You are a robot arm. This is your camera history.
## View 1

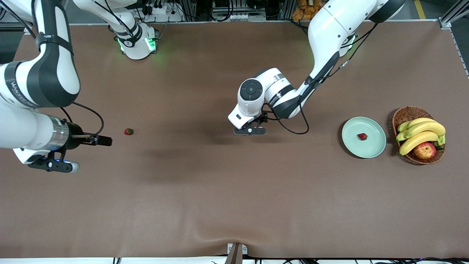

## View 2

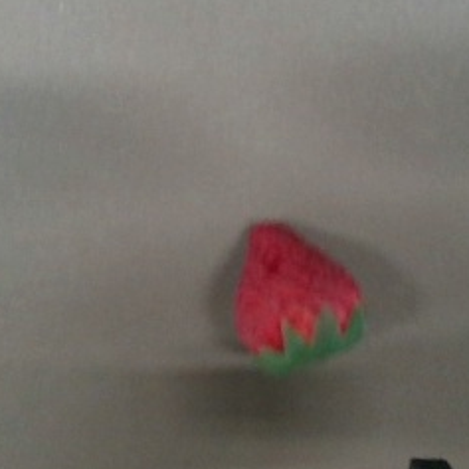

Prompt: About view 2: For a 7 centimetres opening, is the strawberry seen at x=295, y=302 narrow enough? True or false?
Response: True

